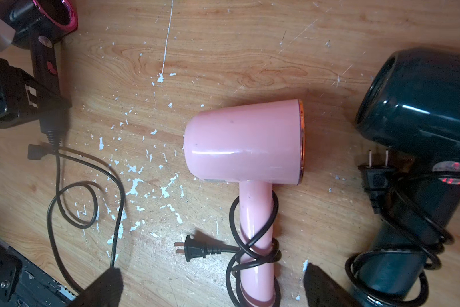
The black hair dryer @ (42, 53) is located 44.1 centimeters from the end effector's fingertips.
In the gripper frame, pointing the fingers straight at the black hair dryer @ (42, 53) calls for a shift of 29.7 centimeters to the left and 10.4 centimeters up.
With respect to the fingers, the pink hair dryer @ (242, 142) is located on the right.
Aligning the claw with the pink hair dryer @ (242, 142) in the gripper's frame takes 2.3 centimeters to the right and 3.0 centimeters up.
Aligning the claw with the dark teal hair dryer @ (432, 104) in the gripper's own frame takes 15.3 centimeters to the right and 6.5 centimeters up.
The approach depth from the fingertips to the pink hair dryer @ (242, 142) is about 10.0 centimeters.
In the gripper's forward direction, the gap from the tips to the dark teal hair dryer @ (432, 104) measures 7.8 centimeters.
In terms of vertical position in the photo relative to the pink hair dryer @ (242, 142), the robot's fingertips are further down.
